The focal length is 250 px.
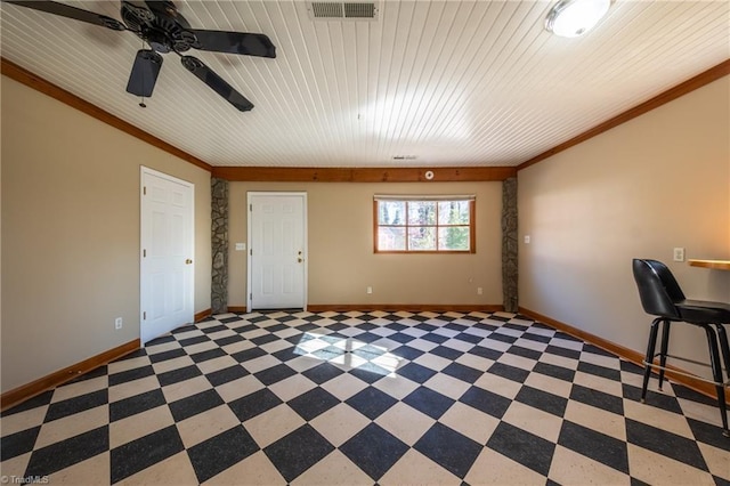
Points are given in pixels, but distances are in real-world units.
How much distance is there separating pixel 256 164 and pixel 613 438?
4.91 meters

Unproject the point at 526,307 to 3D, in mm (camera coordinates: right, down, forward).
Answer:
(2604, 1040, 4086)

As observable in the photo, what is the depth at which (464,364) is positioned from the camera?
8.15 ft

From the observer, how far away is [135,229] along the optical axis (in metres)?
2.87

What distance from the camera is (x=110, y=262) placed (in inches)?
102

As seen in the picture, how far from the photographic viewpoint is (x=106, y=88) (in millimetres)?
2158

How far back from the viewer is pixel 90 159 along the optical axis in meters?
2.42

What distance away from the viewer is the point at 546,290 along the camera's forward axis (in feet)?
12.1

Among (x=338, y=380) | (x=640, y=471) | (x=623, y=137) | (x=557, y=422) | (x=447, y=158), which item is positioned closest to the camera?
(x=640, y=471)

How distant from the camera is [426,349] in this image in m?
2.81

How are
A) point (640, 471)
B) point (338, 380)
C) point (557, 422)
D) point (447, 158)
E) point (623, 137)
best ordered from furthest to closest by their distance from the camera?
point (447, 158), point (623, 137), point (338, 380), point (557, 422), point (640, 471)

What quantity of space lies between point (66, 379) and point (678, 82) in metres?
5.73

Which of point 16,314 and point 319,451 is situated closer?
point 319,451

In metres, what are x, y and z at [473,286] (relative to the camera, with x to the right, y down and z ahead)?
(1.88, 0.76, 4.38)

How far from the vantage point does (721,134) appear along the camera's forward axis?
1920 millimetres

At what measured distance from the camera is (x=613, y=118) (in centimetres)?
265

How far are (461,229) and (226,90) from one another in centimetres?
387

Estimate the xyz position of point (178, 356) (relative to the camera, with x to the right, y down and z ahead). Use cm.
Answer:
(-195, 119, 265)

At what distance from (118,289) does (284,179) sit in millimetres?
2583

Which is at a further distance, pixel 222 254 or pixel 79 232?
pixel 222 254

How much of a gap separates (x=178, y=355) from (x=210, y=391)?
0.98 m

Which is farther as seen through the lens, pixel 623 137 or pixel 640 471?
pixel 623 137

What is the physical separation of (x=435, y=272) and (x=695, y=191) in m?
2.91
